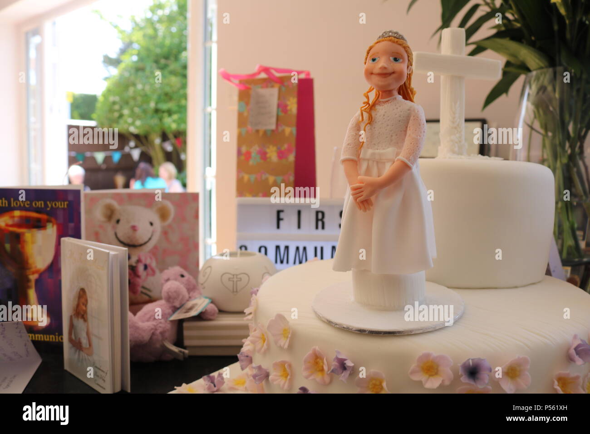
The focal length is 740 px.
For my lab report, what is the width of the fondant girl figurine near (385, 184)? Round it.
6 cm
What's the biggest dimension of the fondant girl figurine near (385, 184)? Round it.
21 cm
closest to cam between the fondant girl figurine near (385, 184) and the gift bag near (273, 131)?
the fondant girl figurine
